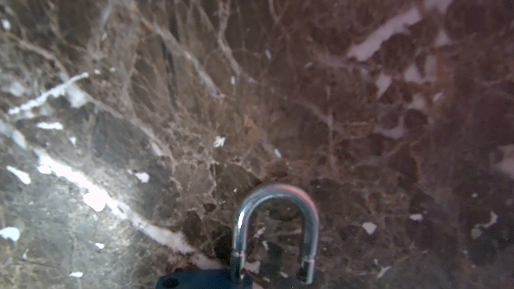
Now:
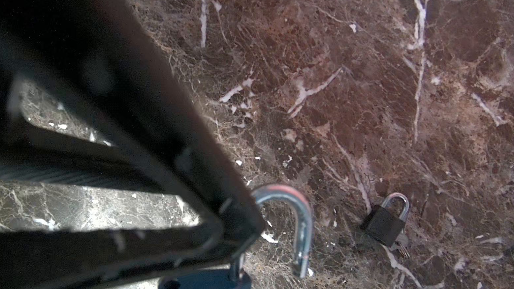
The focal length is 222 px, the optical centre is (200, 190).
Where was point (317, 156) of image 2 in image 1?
out of view
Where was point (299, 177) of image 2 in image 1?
[499, 262]
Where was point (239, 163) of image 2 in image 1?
[369, 229]
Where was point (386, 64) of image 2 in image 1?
out of view
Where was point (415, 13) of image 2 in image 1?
out of view
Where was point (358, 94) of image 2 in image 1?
out of view
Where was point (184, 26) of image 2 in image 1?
out of view
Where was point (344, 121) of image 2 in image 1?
out of view
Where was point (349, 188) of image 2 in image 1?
out of view
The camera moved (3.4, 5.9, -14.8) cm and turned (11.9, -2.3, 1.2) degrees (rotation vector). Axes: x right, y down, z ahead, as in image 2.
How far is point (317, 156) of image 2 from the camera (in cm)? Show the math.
Same point in image 1: out of view, so can't triangulate
Depth ≈ 23.4 cm
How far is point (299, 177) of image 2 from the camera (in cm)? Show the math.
Same point in image 1: (499, 262)
Lens distortion: small, but non-square pixels can throw off triangulation
Depth ≈ 23.4 cm
